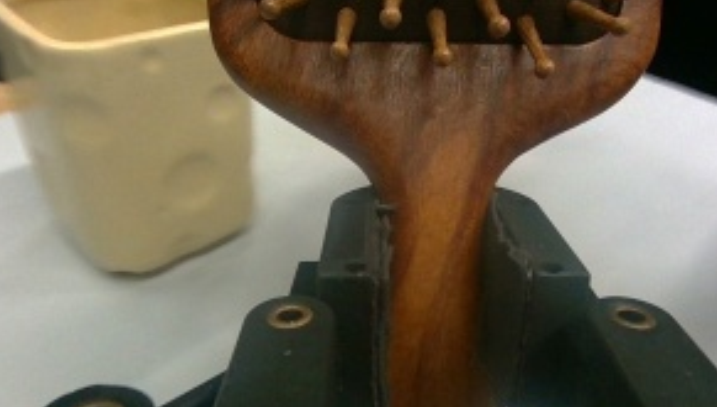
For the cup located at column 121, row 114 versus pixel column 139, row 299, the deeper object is pixel column 139, row 299.
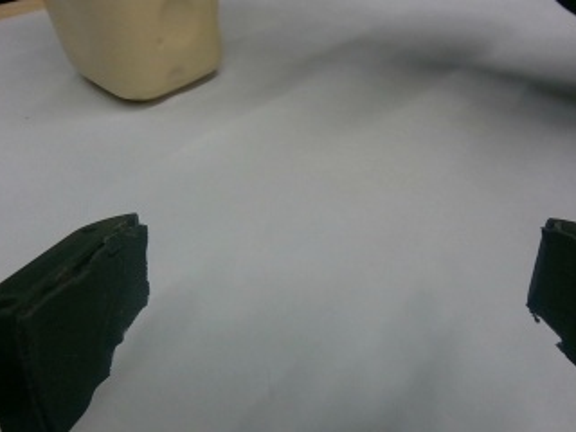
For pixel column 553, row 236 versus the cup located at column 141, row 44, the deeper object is the cup located at column 141, row 44.
